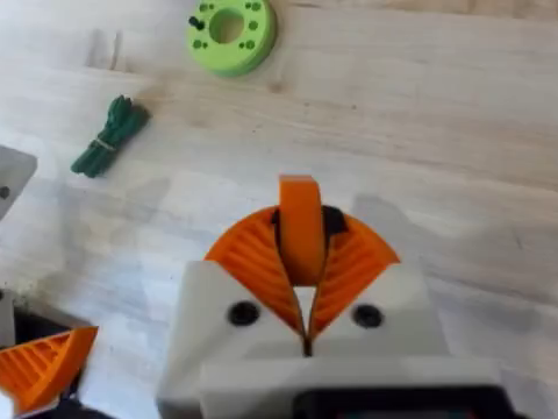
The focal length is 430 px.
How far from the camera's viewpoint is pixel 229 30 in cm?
43.5

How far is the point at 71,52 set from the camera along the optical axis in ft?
1.677

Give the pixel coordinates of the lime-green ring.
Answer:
(230, 21)

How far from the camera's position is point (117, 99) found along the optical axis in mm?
443

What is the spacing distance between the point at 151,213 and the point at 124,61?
17.8cm

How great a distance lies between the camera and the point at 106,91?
487 mm

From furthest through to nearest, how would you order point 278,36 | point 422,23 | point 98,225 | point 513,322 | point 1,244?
1. point 1,244
2. point 98,225
3. point 278,36
4. point 422,23
5. point 513,322

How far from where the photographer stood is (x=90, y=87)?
49.5cm

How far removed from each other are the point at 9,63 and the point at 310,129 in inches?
16.06

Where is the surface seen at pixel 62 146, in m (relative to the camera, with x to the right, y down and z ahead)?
(-0.250, -0.073, 0.502)

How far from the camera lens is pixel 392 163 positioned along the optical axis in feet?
1.218

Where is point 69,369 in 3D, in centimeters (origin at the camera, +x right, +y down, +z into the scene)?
(-12.2, 9.3, 25.4)

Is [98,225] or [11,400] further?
[98,225]

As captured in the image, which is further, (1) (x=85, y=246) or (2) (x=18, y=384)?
(1) (x=85, y=246)

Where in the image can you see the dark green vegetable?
[107, 137]

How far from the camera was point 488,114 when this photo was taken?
0.349m

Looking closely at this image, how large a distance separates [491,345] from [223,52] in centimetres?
35.2

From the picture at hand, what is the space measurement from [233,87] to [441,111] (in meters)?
0.204

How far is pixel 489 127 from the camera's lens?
347mm
